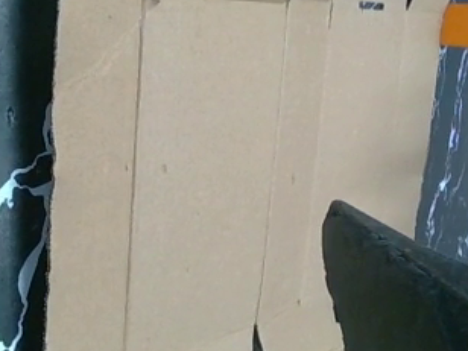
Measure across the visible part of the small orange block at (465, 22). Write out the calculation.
Actual size ≈ 3.0 cm
Edges: (464, 47), (467, 4)
Size in the image = √((467 - 464)² + (47 - 4)²) = 43 px
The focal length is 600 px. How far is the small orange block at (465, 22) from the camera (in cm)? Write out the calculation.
Depth = focal length × actual size / size in the image = 600 × 3.0 / 43 = 41.9 cm
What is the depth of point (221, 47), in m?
0.268
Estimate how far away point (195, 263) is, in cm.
28.4
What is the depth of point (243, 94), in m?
0.287
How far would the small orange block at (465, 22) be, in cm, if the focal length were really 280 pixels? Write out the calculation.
Depth = focal length × actual size / size in the image = 280 × 3.0 / 43 = 19.5 cm
